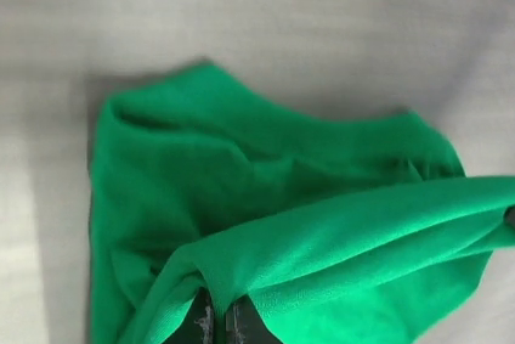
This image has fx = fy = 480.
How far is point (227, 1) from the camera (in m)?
0.177
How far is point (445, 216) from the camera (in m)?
0.195
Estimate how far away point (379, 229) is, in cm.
17.6
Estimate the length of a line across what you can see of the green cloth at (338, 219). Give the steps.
True size ≈ 18.7 cm
Opposite edges: (91, 222), (502, 218)
Size in pixels = √((502 − 91)² + (222 − 218)²) = 411 px
